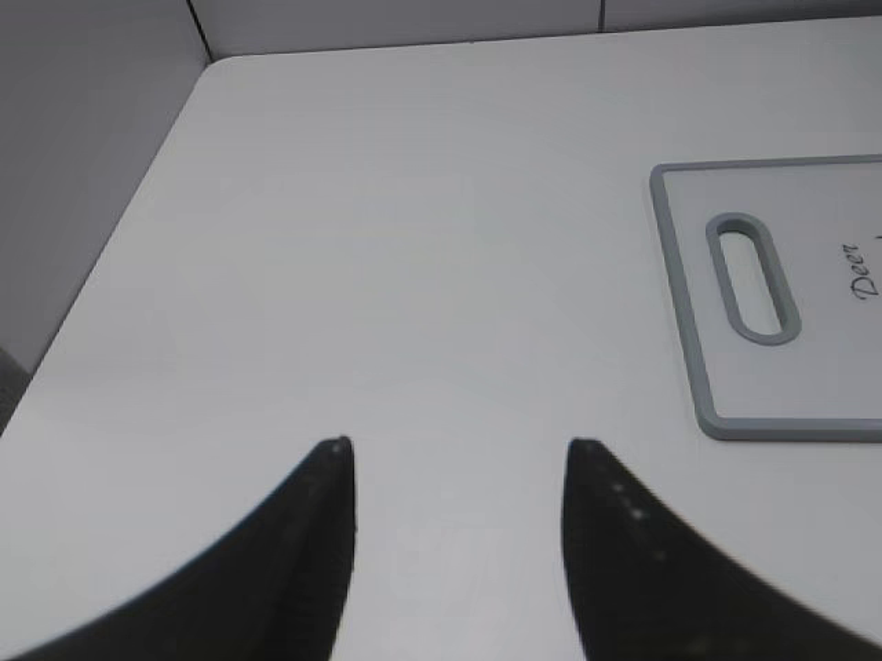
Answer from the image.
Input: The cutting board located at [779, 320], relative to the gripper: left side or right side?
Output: right
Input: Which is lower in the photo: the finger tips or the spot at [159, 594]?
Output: the spot at [159, 594]
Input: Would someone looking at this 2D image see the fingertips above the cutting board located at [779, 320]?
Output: no
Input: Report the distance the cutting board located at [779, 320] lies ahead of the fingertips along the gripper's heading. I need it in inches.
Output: 11
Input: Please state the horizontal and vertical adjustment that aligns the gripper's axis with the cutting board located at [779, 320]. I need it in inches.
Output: 8 to the right, then 3 down
